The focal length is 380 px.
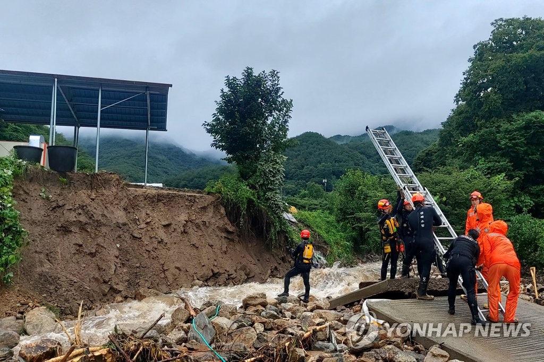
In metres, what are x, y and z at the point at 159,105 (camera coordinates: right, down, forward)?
(-4.46, -2.98, 15.01)

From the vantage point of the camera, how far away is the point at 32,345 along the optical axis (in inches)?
187

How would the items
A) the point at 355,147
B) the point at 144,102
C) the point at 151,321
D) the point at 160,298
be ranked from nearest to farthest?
the point at 151,321, the point at 160,298, the point at 144,102, the point at 355,147

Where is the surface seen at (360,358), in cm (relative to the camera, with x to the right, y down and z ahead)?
(116, 234, 497)

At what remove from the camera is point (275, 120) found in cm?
1548

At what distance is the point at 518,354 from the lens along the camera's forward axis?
518cm

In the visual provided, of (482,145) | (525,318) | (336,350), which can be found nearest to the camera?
(336,350)

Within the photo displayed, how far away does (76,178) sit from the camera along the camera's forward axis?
34.8 feet

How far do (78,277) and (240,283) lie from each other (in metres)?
5.12

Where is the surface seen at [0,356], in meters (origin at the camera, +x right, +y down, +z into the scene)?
(-3.57, 2.32, 4.97)

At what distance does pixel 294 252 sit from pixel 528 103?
19.4 meters

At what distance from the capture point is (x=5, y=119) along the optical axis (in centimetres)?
1672

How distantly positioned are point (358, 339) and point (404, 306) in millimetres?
1407

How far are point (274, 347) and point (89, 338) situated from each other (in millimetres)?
3674

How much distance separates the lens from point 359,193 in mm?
22281

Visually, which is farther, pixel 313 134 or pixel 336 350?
pixel 313 134

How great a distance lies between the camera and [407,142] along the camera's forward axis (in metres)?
57.2

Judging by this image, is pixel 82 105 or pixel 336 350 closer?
pixel 336 350

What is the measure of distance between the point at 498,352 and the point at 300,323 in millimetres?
3111

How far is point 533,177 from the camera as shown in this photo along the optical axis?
20.0 m

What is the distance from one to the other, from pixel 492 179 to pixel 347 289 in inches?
365

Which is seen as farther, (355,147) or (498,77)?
(355,147)

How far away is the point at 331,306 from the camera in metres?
8.34
